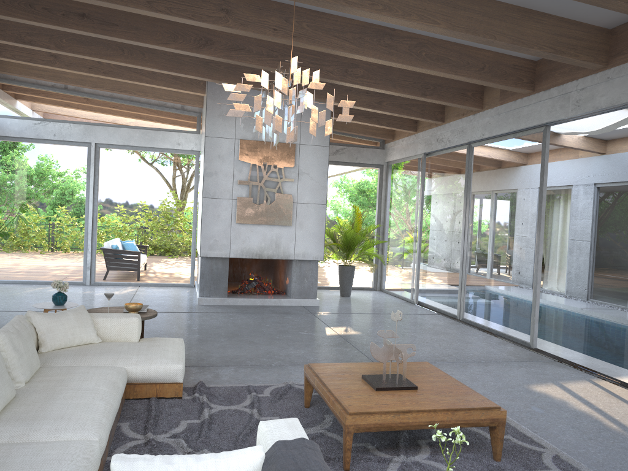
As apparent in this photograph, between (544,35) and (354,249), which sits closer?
(544,35)

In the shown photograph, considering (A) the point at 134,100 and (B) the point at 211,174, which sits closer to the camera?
(B) the point at 211,174

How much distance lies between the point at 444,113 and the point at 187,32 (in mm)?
4304

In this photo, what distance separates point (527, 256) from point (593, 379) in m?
1.88

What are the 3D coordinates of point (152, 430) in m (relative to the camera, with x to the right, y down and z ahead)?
(-1.07, 1.29, 3.59)

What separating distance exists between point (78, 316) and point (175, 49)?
12.1ft

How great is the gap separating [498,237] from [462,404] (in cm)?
454

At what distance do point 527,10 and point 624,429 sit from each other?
12.5 ft

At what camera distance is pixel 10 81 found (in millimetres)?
9825

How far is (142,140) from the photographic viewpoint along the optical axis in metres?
10.4

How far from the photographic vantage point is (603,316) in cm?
975

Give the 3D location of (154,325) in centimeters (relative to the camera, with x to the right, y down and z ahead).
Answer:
(-205, 115, 697)

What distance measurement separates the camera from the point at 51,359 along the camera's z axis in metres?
4.12

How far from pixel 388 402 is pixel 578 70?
4465mm

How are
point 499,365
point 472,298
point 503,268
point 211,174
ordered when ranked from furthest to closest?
point 211,174
point 472,298
point 503,268
point 499,365

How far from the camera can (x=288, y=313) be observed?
27.2 feet

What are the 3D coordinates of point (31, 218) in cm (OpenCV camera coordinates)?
(-521, -32, 1004)

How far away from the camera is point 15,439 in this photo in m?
2.74

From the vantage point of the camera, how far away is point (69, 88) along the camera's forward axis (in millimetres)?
10109

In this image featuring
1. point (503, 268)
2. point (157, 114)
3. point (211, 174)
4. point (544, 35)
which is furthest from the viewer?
point (157, 114)

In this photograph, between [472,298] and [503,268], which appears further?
[472,298]

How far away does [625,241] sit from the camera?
35.0 feet

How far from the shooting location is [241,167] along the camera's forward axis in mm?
8760
